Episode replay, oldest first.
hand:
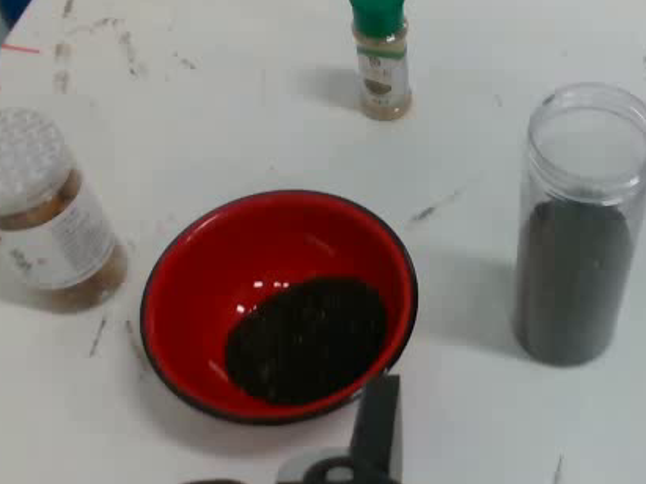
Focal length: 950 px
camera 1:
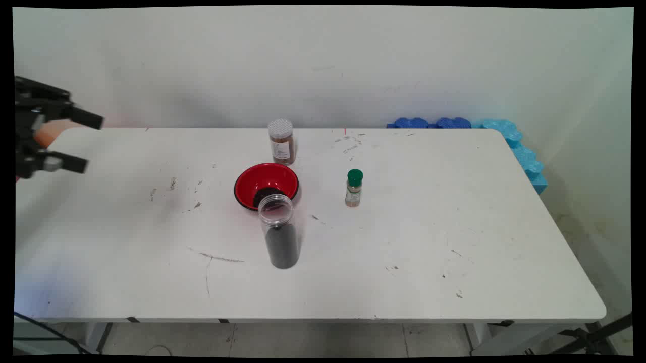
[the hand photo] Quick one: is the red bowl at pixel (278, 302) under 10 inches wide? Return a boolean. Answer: True
